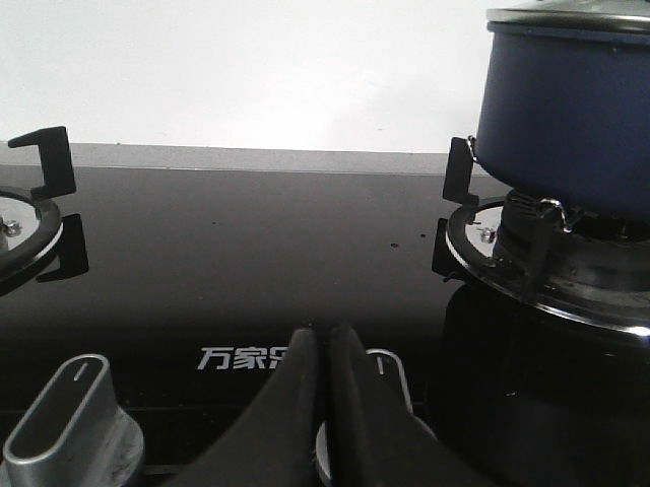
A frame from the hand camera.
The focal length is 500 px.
The distance between the lens and the point at (29,272) is 29.2 cm.
The distance from the point at (29,272) to the point at (213,141) is 28.2 cm.
From the viewpoint of this photo, the point at (412,112) is 54.7 cm away.
In this image, the depth of the point at (156,48) is roughly 50.0 cm.
